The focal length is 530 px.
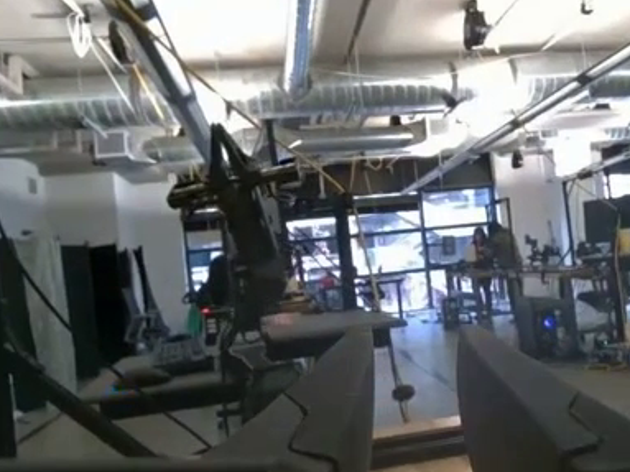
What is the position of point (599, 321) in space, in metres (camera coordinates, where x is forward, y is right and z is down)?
(4.592, 2.597, 0.778)

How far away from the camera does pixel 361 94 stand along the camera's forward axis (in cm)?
481.8

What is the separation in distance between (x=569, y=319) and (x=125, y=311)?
13.854ft

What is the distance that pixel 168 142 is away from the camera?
562.4 cm

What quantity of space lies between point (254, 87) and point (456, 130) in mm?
2161

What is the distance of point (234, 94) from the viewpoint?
15.643 ft

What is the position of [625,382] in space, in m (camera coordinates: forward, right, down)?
(3.795, 2.372, 1.115)

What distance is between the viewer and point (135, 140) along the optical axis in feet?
18.062

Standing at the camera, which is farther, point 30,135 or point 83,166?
point 83,166

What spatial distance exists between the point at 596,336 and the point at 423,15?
3134 millimetres

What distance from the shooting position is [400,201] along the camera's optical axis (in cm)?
560.4

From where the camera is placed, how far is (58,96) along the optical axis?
14.874 feet

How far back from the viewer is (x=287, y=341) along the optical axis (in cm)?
126.8

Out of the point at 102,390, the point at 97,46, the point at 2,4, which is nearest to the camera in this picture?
the point at 102,390

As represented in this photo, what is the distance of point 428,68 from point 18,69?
333.3 centimetres

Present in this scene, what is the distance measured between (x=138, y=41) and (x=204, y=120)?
3.438 feet

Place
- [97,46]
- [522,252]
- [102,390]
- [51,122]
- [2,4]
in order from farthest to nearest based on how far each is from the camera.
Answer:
[522,252] > [51,122] > [97,46] > [2,4] > [102,390]

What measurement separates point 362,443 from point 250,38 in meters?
4.505

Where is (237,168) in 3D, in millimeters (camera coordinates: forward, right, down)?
(722, -99, -88)

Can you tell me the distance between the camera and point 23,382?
0.787 meters

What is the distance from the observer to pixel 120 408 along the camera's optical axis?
3.808 feet

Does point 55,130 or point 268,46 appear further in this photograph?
point 55,130

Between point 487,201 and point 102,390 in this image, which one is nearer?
point 102,390
